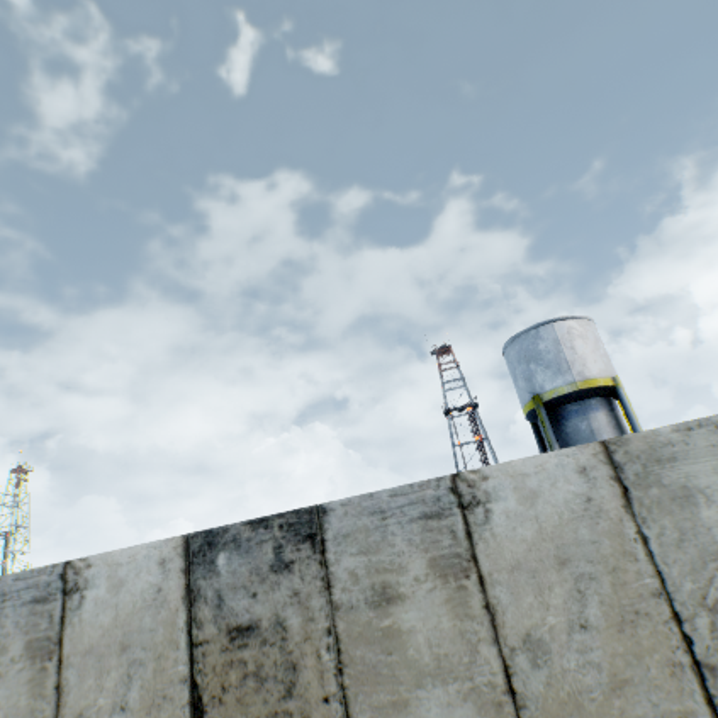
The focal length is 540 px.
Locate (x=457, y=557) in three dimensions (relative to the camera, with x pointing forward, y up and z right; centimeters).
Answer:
(437, -158, 76)

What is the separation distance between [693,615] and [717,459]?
3.74 ft

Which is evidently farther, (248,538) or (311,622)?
(248,538)

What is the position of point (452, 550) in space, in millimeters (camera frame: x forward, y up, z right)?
(4394, -1534, 730)

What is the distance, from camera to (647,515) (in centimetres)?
420

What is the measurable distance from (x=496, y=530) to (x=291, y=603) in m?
1.77

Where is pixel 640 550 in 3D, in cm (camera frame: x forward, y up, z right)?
(412, -142, 206)

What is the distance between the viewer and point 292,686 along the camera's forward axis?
427 cm

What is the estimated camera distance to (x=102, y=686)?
4580 millimetres

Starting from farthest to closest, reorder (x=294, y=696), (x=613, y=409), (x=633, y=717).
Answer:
(x=613, y=409) > (x=294, y=696) > (x=633, y=717)

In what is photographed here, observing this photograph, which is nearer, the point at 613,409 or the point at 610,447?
the point at 610,447

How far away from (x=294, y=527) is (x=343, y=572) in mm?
573

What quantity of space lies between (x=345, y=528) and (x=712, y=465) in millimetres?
2881

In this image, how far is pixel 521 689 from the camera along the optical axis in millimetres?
3953

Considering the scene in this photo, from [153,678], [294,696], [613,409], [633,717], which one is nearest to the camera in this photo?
[633,717]

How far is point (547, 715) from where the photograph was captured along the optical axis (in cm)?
387

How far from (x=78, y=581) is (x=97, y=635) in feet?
1.72

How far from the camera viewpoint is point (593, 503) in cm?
431

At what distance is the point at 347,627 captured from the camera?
14.3ft

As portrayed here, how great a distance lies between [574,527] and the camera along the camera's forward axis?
4273 mm

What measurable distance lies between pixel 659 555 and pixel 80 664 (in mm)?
4772

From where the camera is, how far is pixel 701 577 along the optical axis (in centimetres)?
398

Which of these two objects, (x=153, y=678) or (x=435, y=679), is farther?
(x=153, y=678)
